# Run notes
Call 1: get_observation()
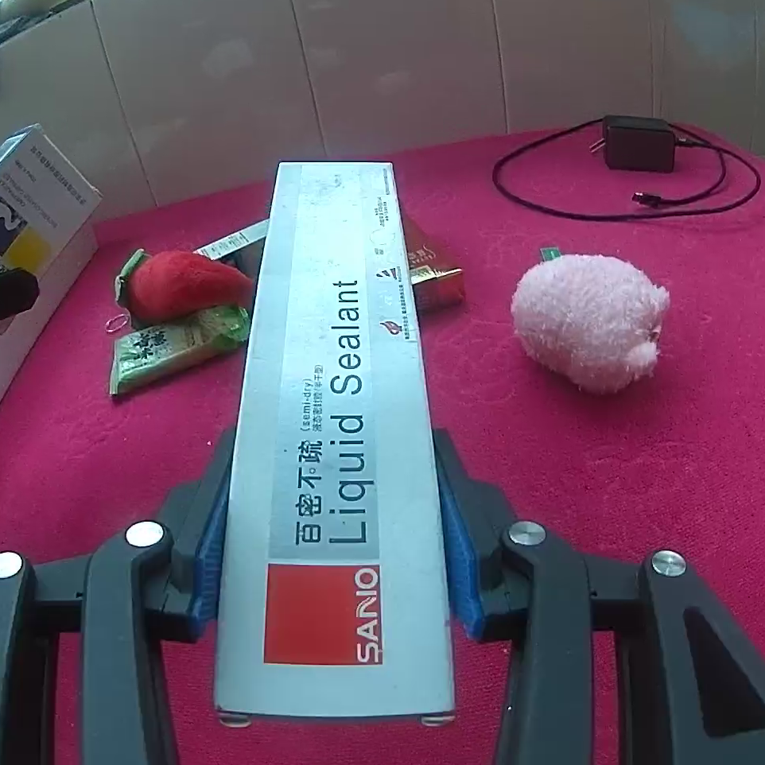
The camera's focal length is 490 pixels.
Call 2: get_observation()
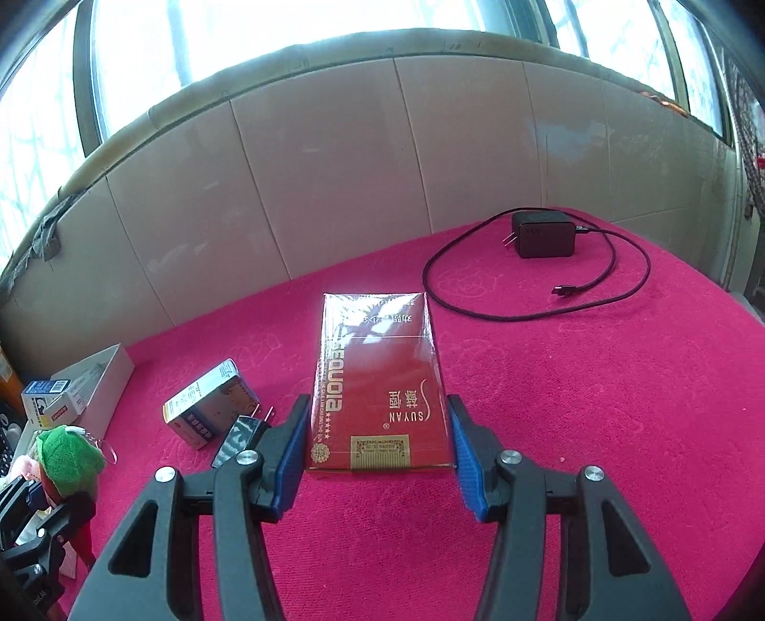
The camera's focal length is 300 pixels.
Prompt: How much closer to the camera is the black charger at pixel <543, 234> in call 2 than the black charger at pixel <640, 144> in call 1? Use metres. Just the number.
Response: 0.090

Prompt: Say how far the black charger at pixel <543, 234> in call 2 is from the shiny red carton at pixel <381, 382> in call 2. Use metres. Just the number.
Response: 0.253

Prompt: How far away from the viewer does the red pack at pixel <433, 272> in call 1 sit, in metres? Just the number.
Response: 0.266

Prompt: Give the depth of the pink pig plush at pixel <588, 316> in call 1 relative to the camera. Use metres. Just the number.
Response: 0.188

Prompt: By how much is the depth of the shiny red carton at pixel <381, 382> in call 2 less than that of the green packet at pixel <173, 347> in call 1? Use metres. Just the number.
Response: 0.165

